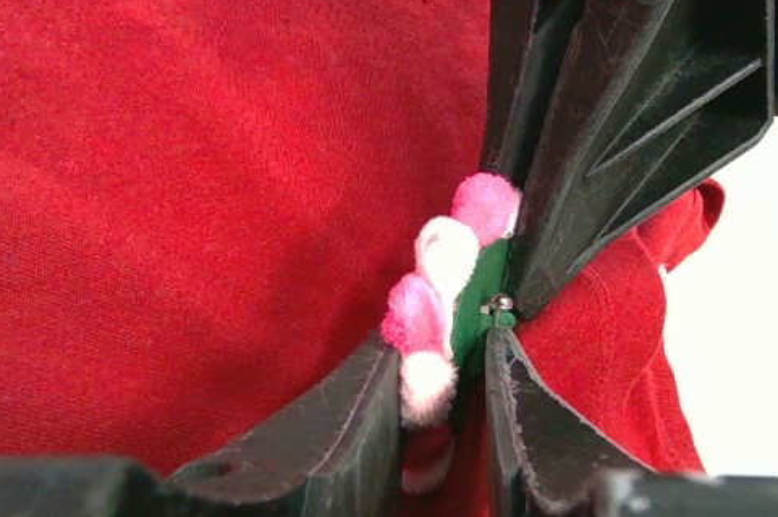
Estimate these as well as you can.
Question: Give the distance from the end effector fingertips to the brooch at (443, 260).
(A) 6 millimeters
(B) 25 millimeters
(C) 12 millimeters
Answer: B

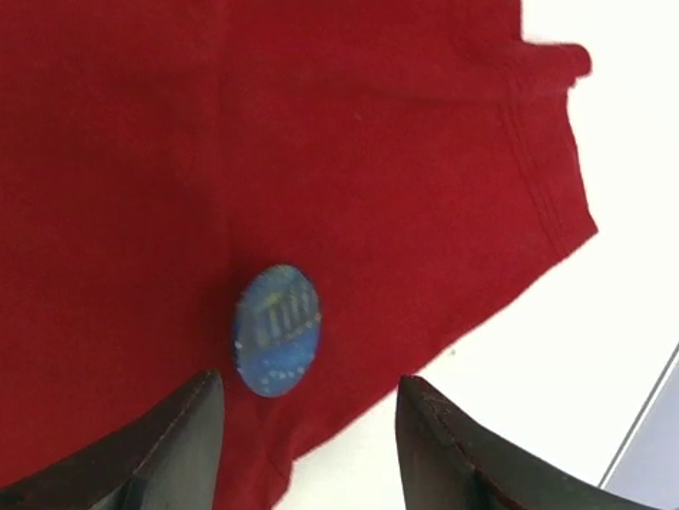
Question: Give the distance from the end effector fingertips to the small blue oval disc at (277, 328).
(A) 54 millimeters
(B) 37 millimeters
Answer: A

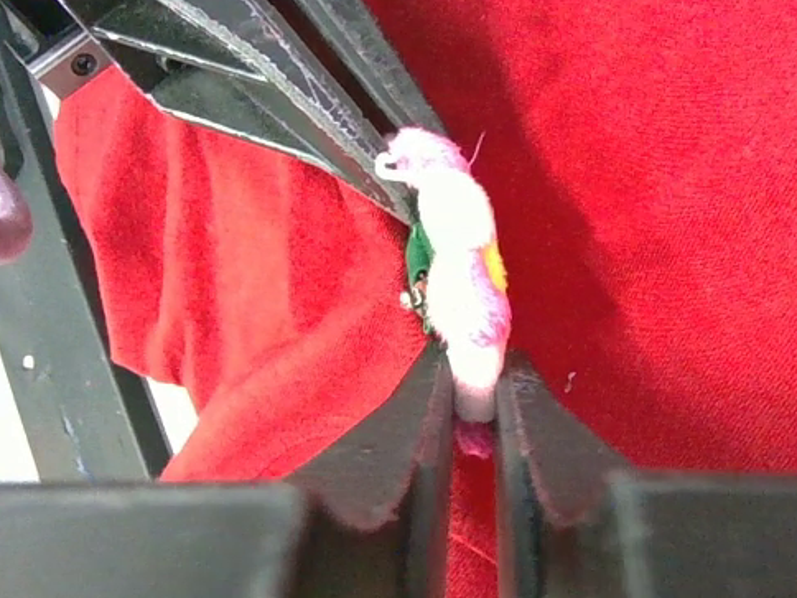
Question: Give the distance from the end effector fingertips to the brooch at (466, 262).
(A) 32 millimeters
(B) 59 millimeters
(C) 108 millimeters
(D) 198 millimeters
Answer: A

